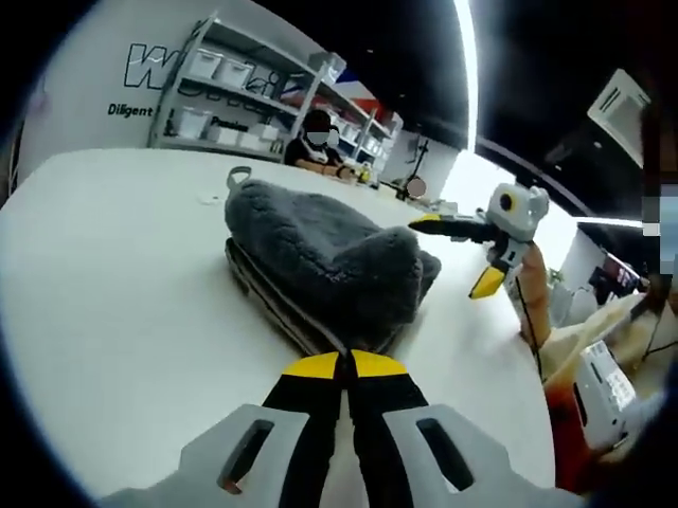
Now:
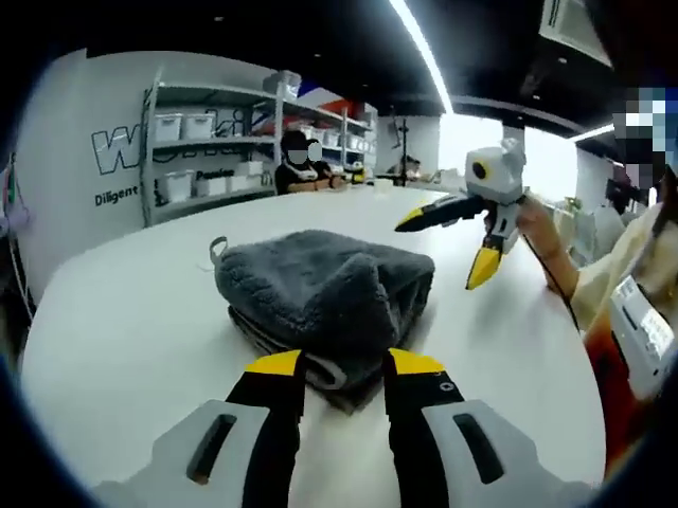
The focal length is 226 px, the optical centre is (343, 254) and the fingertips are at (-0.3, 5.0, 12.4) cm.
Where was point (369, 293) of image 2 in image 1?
[408, 264]
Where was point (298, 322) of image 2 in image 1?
[327, 270]
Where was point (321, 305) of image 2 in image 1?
[359, 259]
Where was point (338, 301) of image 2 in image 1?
[376, 261]
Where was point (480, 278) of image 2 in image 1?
[482, 293]
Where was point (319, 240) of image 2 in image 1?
[340, 209]
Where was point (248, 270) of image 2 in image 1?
[272, 204]
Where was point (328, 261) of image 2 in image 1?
[350, 230]
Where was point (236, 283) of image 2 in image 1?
[257, 212]
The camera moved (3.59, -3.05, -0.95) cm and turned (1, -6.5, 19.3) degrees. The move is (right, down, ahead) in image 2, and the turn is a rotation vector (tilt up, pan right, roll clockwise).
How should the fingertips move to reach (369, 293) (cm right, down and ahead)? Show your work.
In image 1: (408, 264)
Lens distortion: small
Corrected for the turn = (408, 264) rotated by (-1, 6.5, -19.3) degrees = (437, 241)
Parallax in x = 437 - 369 = 68 px
Pixels from centre = 437 - 343 = 94 px
Depth = (focal length * move right - pixels from centre * move ahead) / parallax = (226 * 3.59 - 94 * (-0.95)) / 68 = (811.34 - (-89.3)) / 68 = 900.64 / 68 = 13.2 cm
Right of the camera = (x - centre x) * depth / focal length = (369 - 343) * 13.2 / 226 = 1.5 cm
Down from the camera = (y - centre y) * depth / focal length = (293 - 254) * 13.2 / 226 = 2.3 cm
Offset = (right, down, depth) - fingertips = (1.5, 2.3, 13.2) - (-0.3, 5.0, 12.4) = (1.8, -2.7, 0.8) cm
Is that point where the fingertips would close? no
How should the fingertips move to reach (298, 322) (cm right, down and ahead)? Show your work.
In image 1: (327, 270)
Lens distortion: small
Corrected for the turn = (327, 270) rotated by (-1, 6.5, -19.3) degrees = (359, 274)
Parallax in x = 359 - 298 = 61 px
Pixels from centre = 359 - 343 = 16 px
Depth = (focal length * move right - pixels from centre * move ahead) / parallax = (226 * 3.59 - 16 * (-0.95)) / 61 = (811.34 - (-15.2)) / 61 = 826.54 / 61 = 13.5 cm
Right of the camera ≈ -2.8 cm
Down from the camera ≈ 4.3 cm
Offset = (right, down, depth) - fingertips = (-2.8, 4.3, 13.5) - (-0.3, 5.0, 12.4) = (-2.5, -0.7, 1.1) cm
Is that point where the fingertips would close? maybe
